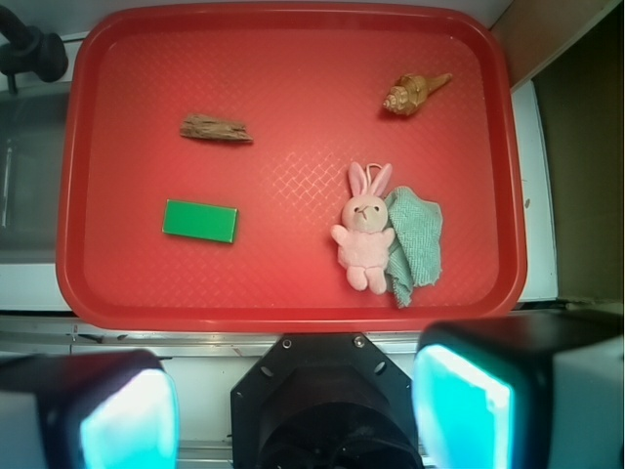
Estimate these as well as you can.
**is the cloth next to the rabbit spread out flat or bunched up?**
The cloth is bunched up.

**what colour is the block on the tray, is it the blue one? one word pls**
Green

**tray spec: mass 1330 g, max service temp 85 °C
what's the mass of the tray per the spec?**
The tray's mass is 1330 g.

**Are the camera and the shell seen at [415, 95] more than 20cm apart?**
Yes

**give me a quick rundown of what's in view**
A red tray holds a rectangular block, a piece of rough brown wood, a spiral shell, a pink plush rabbit and a cloth. Dark gripper parts show along the bottom edge, with bright cyan glowing areas on both sides. Part of a grey sink-like basin and a black fixture are visible on the left.

